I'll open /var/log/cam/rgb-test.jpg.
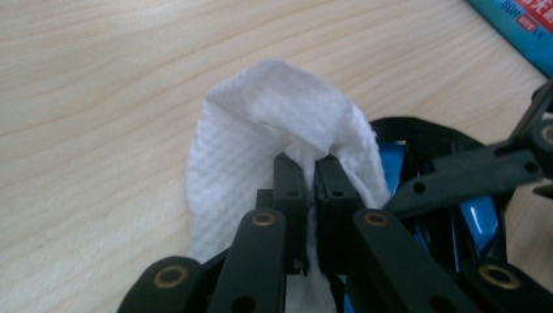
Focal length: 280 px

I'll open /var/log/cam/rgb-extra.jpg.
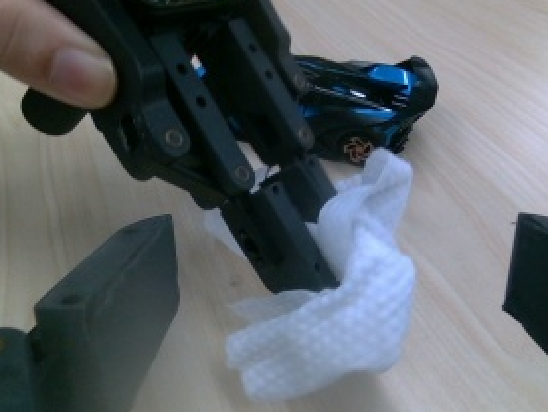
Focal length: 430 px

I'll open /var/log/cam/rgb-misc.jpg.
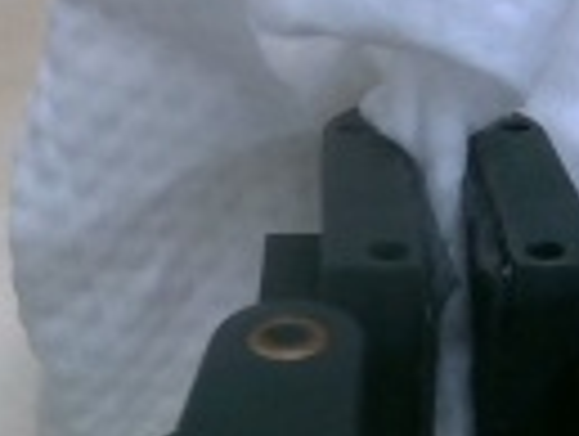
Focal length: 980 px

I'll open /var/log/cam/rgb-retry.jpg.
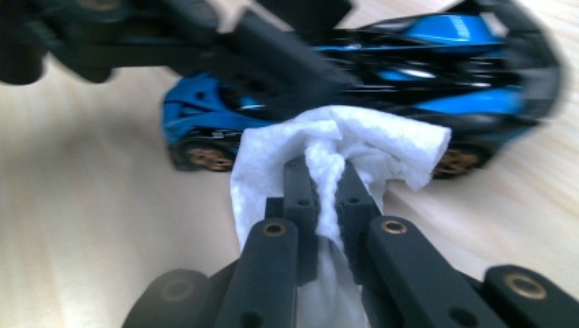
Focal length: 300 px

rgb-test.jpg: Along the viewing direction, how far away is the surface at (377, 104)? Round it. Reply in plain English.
The distance from the camera to the surface at (377, 104) is 15 centimeters.

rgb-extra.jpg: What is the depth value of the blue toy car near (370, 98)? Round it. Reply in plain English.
The distance from the camera to the blue toy car near (370, 98) comes out to 23 centimeters.

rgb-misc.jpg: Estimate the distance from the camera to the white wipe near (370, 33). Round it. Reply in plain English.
The white wipe near (370, 33) has a depth from the camera of 9 centimeters.

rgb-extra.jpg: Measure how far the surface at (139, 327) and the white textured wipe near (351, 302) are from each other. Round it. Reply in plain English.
The direct distance between the surface at (139, 327) and the white textured wipe near (351, 302) works out to 6 centimeters.

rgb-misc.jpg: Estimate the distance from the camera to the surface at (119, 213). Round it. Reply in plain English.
The depth at the surface at (119, 213) is 10 centimeters.

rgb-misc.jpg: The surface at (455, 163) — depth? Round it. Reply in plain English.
The distance from the camera to the surface at (455, 163) is 9 centimeters.

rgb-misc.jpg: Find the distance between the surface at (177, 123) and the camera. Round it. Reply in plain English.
The distance from the camera to the surface at (177, 123) comes out to 9 centimeters.

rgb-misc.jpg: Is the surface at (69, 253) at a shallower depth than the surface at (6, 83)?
Yes.

